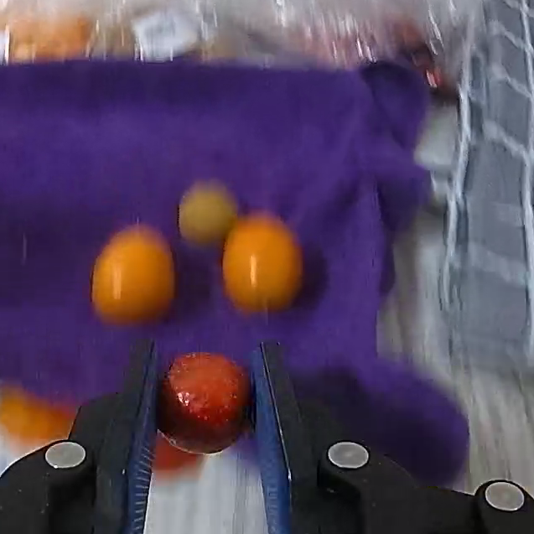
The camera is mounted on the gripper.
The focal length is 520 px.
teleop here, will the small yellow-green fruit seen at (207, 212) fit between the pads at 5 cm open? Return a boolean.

true

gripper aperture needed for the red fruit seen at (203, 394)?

1.9 cm

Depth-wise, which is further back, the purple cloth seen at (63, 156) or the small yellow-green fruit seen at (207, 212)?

the purple cloth

